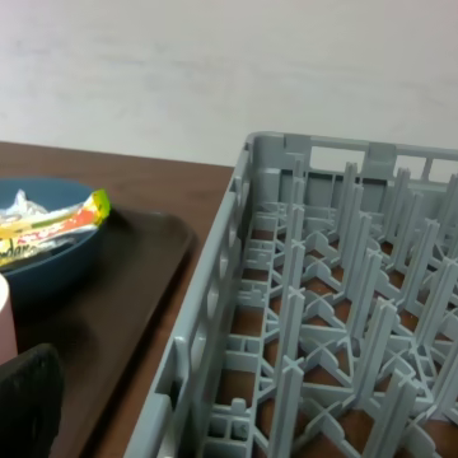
Is the gripper currently to the right of the brown tray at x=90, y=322, so that it must move left?
=> yes
How far in front of the tool tip does the brown tray sit along the approach axis, ignoring sideways offset? (in cm) Just the number.
=> 19.5
